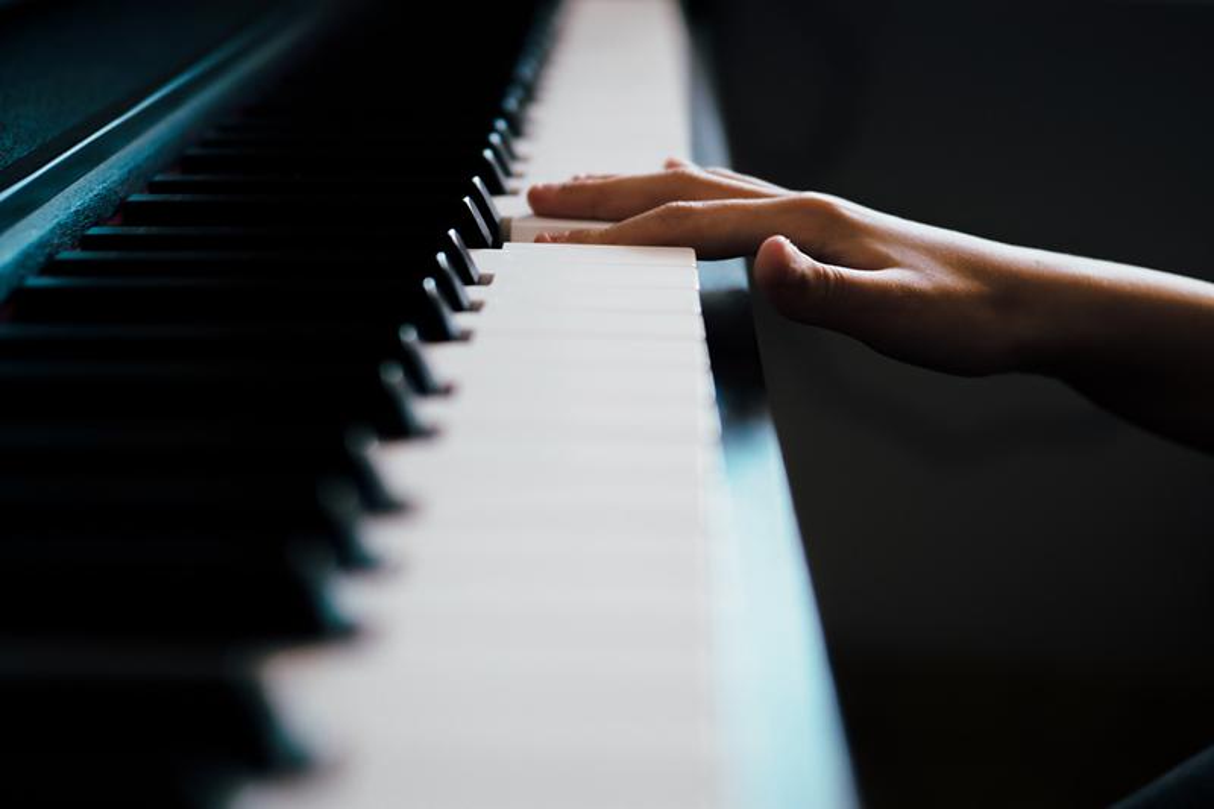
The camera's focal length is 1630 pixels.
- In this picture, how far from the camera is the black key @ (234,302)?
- The black key @ (234,302) has a depth from the camera of 13.9 in.
